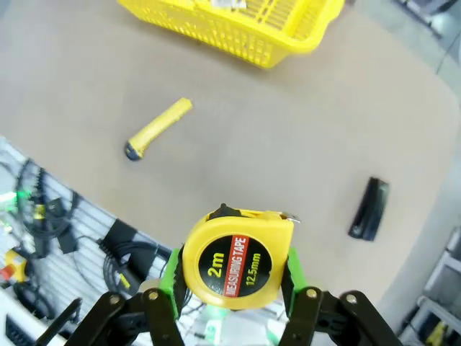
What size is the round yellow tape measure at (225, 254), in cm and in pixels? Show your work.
Real size ~ 5.3 cm
Endpoints: (184, 245), (283, 267)
Size in pixels = sqrt((283 - 184)**2 + (267 - 245)**2) = 101 px
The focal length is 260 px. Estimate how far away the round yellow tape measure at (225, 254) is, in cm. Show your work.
Distance from the camera = focal length * real size / size in pixels = 260 * 5.3 / 101 = 13.6 cm
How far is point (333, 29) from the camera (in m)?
0.42
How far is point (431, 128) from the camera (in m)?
0.44
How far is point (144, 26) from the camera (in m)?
0.42
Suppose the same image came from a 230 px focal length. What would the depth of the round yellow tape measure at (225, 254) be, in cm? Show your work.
Distance from the camera = focal length * real size / size in pixels = 230 * 5.3 / 101 = 12.1 cm
